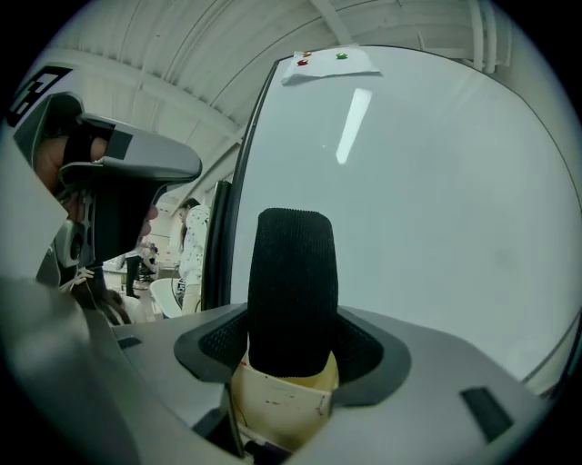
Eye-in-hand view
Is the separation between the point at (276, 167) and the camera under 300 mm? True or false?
true
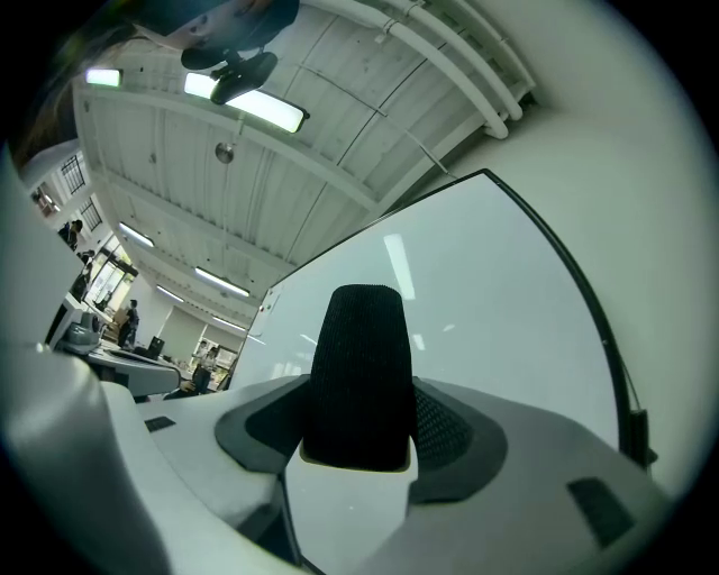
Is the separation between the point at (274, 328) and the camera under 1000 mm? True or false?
true
